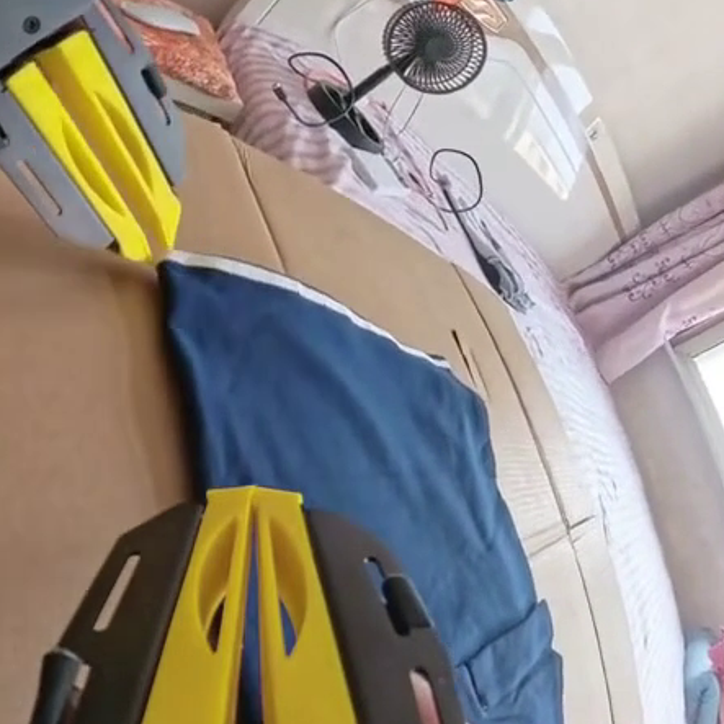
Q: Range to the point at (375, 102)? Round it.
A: 1.9 m
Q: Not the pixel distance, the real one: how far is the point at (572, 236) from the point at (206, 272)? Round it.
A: 3.7 m
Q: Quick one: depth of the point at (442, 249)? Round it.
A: 1.6 m
